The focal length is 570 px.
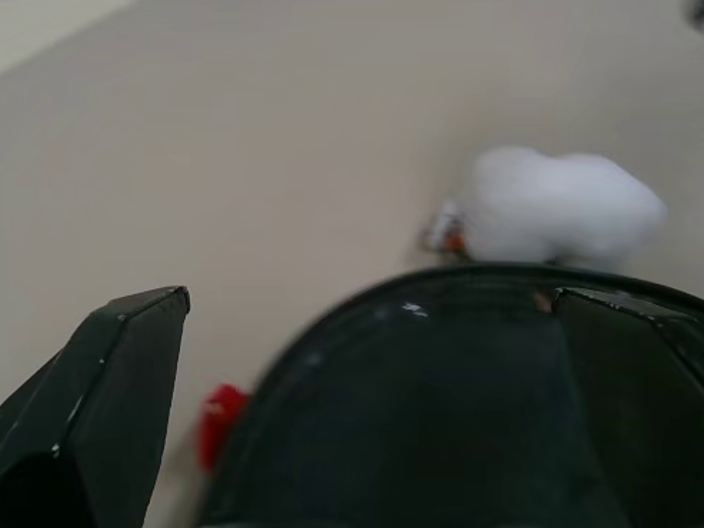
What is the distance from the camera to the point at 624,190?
0.21 m

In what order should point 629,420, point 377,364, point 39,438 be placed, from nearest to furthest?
point 39,438 → point 629,420 → point 377,364

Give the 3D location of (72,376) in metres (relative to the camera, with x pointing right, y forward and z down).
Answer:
(-0.033, 0.065, 0.013)

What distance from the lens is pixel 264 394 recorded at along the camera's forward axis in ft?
0.53

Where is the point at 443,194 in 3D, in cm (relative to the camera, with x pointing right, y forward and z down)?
(4.3, 26.6, -3.3)

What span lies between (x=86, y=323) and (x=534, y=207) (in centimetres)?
17.0

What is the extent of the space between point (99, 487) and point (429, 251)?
0.19 m

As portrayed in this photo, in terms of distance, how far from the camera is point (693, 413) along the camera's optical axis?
69 mm

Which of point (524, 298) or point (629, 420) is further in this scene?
point (524, 298)

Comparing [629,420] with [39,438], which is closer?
[39,438]

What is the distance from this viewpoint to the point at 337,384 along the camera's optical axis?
16.8 cm

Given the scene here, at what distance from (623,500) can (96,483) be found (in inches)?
2.75

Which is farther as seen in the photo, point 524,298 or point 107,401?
point 524,298

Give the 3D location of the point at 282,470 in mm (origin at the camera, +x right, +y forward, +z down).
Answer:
(-18, 148, 54)

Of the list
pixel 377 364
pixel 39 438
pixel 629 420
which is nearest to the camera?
pixel 39 438

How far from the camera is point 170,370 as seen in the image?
89 millimetres

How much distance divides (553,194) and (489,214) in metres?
0.02

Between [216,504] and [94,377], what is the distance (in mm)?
88

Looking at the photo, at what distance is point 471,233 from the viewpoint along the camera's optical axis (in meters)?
0.22

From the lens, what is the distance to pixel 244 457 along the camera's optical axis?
0.15m

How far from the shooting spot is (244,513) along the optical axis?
0.454 feet

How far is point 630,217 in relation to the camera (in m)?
0.20

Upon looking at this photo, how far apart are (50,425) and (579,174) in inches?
7.65
